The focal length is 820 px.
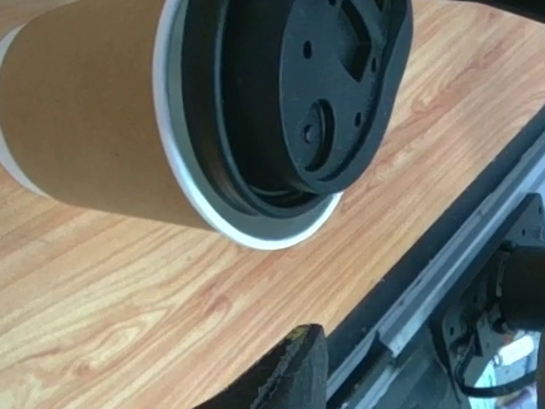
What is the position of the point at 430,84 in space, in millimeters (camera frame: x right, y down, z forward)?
(101, -76, 514)

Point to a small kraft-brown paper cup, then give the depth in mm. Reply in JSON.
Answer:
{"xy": [93, 121], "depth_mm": 233}

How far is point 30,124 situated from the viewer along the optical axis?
25.8 cm

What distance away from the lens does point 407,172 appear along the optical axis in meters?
0.491

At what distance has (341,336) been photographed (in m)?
0.441

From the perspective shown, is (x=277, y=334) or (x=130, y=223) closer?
(x=130, y=223)

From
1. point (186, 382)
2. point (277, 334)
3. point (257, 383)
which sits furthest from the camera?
point (277, 334)

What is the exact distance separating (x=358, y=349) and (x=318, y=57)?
0.908 feet

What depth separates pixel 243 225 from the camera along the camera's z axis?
0.734 feet

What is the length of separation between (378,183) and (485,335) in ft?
0.548

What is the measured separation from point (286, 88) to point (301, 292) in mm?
223

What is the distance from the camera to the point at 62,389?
0.983 feet

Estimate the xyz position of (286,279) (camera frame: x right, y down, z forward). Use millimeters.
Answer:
(8, 36, 399)

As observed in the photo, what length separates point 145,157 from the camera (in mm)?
220

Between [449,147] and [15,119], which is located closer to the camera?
[15,119]

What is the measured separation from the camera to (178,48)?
20.2 cm

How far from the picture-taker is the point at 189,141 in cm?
20.7

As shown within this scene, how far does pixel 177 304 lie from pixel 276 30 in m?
0.173

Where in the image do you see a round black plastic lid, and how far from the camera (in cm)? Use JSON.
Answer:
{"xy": [300, 68], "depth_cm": 20.0}
